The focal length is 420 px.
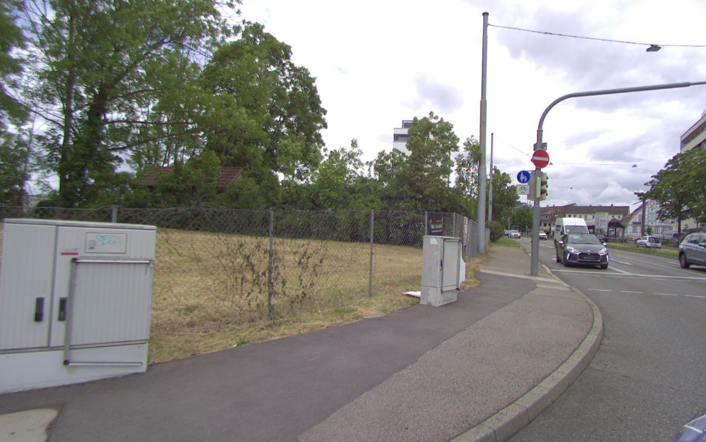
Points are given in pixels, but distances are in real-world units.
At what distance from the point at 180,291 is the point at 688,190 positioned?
63578 millimetres

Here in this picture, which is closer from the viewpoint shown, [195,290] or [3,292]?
[3,292]

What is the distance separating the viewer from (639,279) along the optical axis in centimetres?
1294

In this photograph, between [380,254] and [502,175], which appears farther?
[502,175]

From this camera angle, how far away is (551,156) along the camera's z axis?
43.2 feet

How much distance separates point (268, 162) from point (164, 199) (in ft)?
27.2

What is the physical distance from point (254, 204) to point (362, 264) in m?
12.1

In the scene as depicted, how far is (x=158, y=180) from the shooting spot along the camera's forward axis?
2416 centimetres

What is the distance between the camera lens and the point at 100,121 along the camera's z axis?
17.7m

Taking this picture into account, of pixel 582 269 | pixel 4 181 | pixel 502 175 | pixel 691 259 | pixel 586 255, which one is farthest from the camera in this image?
pixel 502 175

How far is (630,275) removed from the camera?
14157 mm

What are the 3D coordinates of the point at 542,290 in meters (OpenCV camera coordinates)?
(4.08, 1.43, 8.87)

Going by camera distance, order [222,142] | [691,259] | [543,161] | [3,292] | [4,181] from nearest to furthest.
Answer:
[3,292] < [543,161] < [691,259] < [222,142] < [4,181]

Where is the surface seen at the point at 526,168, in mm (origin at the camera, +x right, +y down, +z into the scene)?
(5592, -1629, 13342)

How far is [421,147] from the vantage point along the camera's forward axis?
19.9 meters

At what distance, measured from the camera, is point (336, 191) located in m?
21.4

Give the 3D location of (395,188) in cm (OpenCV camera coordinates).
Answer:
(209, -152, 2021)

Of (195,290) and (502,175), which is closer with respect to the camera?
(195,290)

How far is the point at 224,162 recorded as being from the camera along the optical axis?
25319 millimetres

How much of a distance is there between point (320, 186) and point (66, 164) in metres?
11.1

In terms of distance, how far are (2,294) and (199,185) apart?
813 inches

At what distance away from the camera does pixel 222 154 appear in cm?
2395

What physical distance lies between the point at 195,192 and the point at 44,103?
26.9ft
